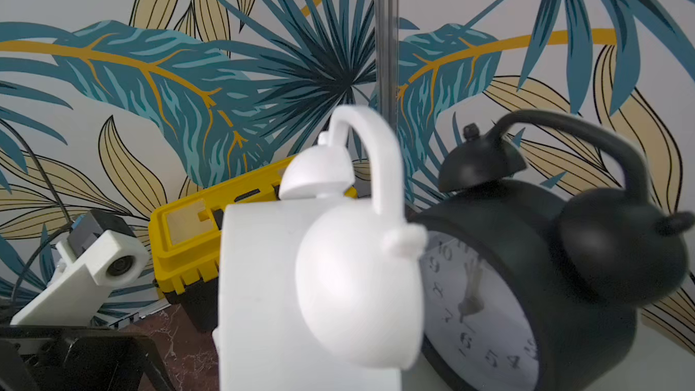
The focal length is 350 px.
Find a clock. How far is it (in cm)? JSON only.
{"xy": [541, 271], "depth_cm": 11.2}
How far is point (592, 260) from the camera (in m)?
0.10
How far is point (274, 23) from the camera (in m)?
0.60
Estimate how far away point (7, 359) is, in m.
0.18
